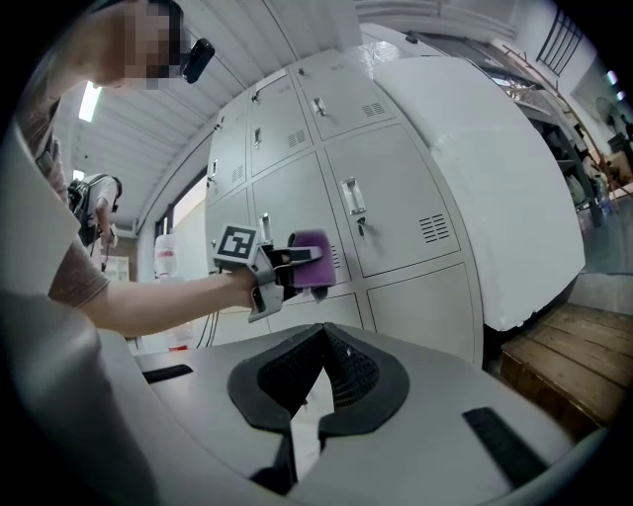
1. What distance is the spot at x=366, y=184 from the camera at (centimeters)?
Depth: 37.2 centimeters.
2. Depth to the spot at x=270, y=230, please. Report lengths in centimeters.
46.0 centimeters, roughly.
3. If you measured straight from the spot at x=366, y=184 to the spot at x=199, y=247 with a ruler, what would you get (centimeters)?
Around 234.8 centimeters.
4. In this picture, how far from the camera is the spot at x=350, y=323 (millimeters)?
Its depth is about 359 millimeters.
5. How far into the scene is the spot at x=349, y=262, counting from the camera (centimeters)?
Close to 37.3 centimeters.
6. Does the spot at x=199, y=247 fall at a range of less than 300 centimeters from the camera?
Yes.
